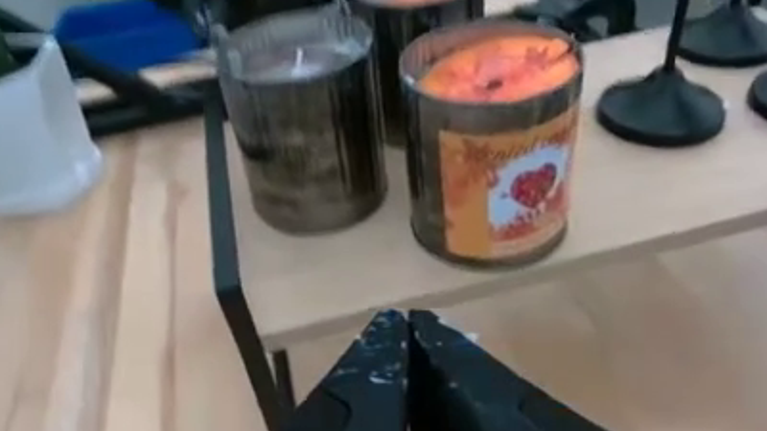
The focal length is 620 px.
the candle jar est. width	7.1 cm.
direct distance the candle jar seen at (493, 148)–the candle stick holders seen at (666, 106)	15.7 cm.
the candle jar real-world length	11.5 cm.
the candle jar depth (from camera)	24.7 cm.
